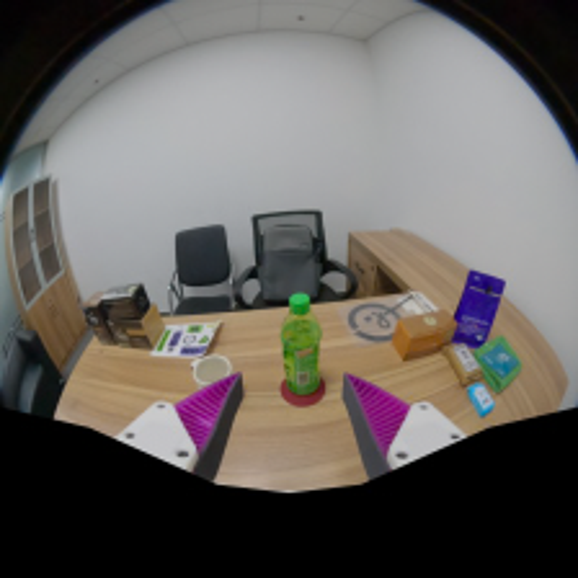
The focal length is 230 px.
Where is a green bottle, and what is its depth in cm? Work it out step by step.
Pixel: (300, 347)
Opposite edges: (282, 344), (318, 344)
Size in pixels = 318 - 282 = 36 px
Physical size ≈ 5.3 cm
Distance = focal length * physical size / size in pixels = 230 * 5.3 / 36 = 33.9 cm
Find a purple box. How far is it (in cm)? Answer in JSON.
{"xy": [481, 305], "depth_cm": 39.6}
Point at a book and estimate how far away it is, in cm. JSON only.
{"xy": [184, 339], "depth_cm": 54.7}
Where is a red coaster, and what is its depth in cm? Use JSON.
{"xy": [303, 401], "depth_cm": 37.6}
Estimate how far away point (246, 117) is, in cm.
126.4
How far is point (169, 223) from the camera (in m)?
1.558
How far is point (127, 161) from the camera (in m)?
1.234
